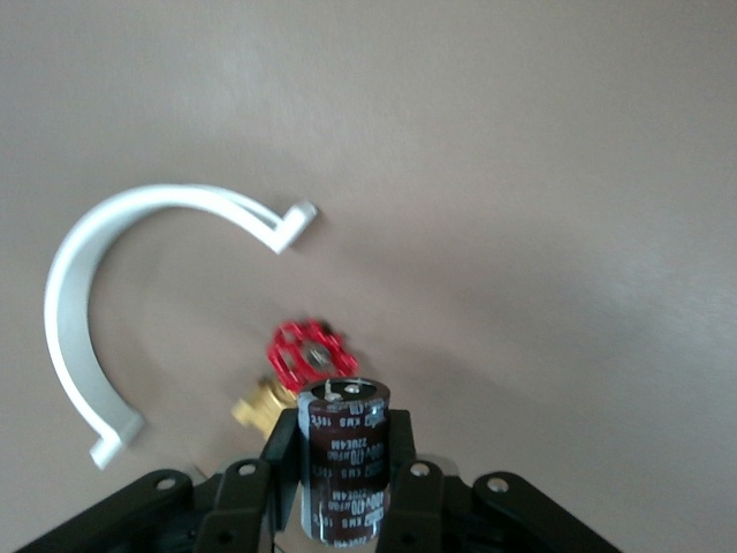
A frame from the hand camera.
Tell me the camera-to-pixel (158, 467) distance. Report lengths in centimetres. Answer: 28.8 centimetres.
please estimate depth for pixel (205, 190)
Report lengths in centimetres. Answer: 25.1 centimetres.
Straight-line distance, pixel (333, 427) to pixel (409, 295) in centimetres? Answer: 13.0 centimetres.
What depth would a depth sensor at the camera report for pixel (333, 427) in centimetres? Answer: 13.3 centimetres.
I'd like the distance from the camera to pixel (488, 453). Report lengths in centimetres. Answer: 26.9 centimetres.
